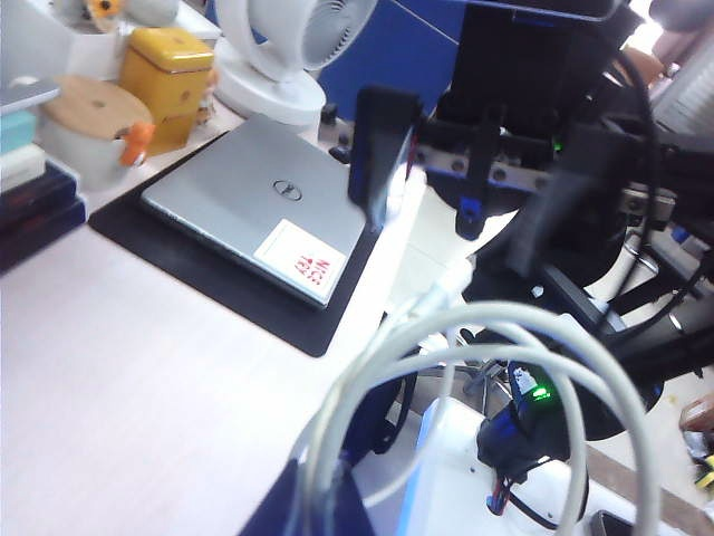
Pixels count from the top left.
| nearest to cam (the silver laptop @ x=257, y=207|the black mat @ x=166, y=239) | The black mat |
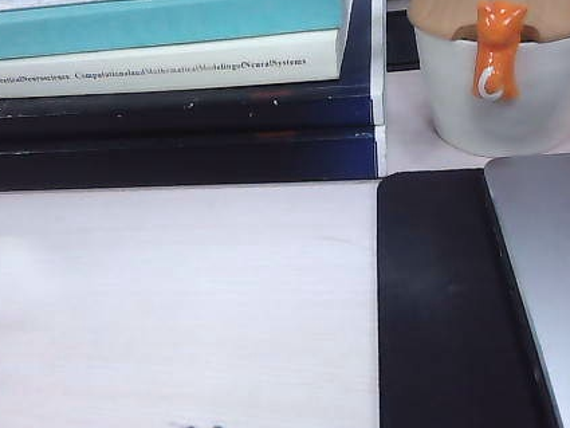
| nearest to cam (the point at x=246, y=152|the lidded white cup @ x=511, y=54) | The lidded white cup @ x=511, y=54 |
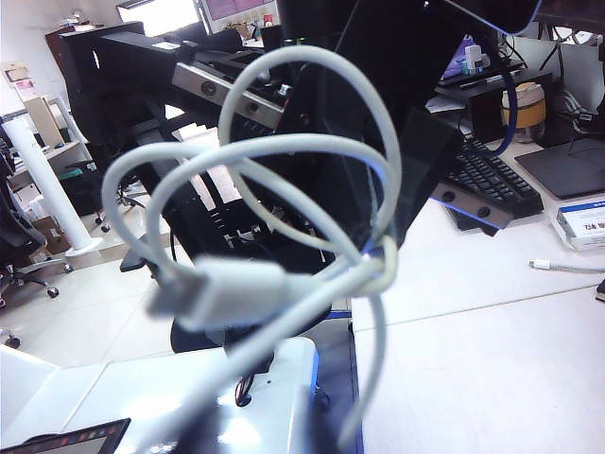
| nearest to cam (the coil @ x=312, y=180|the black keyboard @ x=492, y=180) | The coil |
